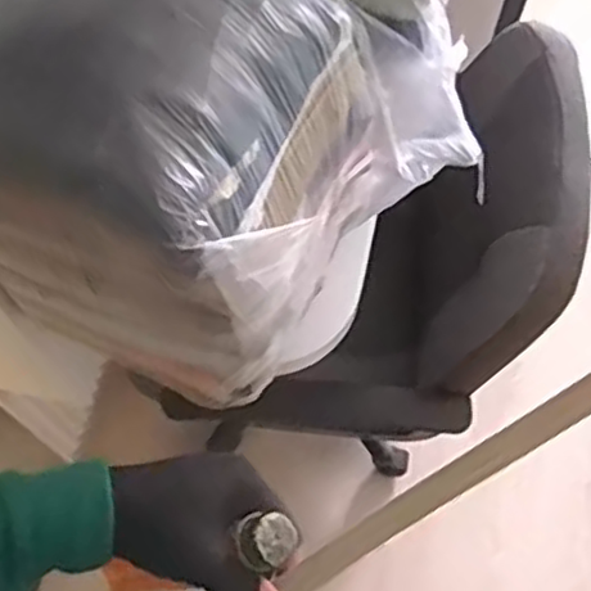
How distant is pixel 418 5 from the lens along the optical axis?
23.63 inches

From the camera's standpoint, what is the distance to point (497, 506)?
4.853 feet

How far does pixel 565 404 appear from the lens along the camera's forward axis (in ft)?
1.47

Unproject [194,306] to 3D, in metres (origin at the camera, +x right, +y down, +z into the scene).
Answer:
(-0.068, 0.007, 0.539)

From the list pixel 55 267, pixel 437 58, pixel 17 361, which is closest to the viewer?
pixel 55 267

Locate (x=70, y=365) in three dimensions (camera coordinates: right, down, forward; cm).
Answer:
(-28.6, 8.8, 102.1)

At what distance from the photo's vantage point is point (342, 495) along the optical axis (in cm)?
152.8

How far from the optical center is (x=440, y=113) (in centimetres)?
67.6

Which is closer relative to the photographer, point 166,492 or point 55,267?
point 166,492

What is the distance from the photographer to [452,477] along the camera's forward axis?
476mm

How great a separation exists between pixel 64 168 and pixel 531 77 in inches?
24.48

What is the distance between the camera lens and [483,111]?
99.7cm

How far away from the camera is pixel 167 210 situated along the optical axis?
1.506 feet

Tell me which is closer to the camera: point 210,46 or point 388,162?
point 210,46

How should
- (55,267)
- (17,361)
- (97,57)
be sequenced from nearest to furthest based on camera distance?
(97,57) < (55,267) < (17,361)

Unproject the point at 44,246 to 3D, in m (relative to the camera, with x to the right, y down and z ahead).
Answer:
(-0.172, -0.034, 0.549)

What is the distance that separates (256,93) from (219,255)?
10.9 cm

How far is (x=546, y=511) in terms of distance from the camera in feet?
4.74

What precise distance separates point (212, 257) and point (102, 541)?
182 millimetres

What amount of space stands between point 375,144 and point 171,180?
22.5 centimetres

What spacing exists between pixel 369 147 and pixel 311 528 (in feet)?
3.45

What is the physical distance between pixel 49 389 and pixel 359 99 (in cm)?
63.5

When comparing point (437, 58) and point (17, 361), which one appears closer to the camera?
point (437, 58)
